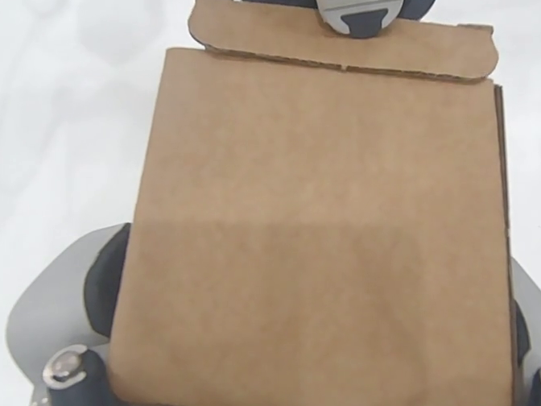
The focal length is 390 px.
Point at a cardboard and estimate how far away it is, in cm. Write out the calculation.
Position in the image: (316, 257)
Edge pixels: (138, 196), (507, 227)
Size in the image = √((507 − 138)² + (227 − 196)²) = 370 px
Real size ≈ 9.0 cm
Distance = focal length × real size ÷ size in the image = 390 × 9.0 ÷ 370 = 9.5 cm
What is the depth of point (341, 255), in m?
0.09
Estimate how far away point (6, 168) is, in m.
0.16
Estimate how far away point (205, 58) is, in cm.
9.8
